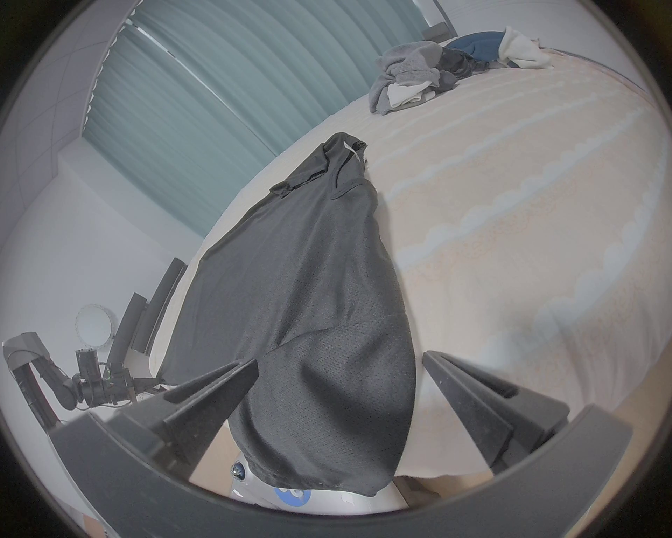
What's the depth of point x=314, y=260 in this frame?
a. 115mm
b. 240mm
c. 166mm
c

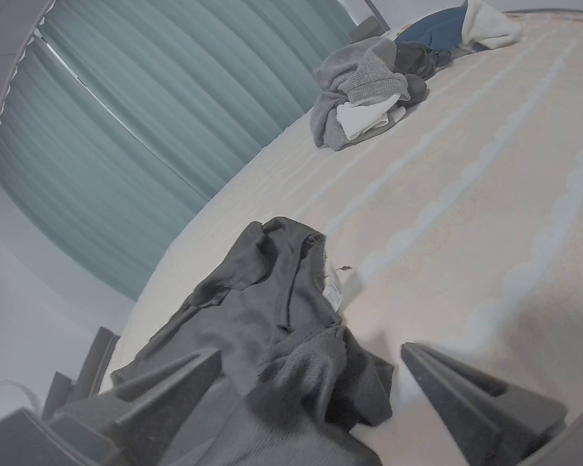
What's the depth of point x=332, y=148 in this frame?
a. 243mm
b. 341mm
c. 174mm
b

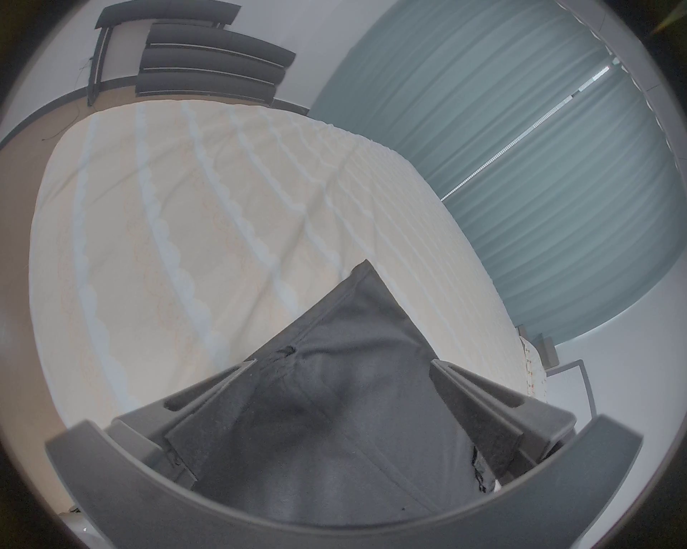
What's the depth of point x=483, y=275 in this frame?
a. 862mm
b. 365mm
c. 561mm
a

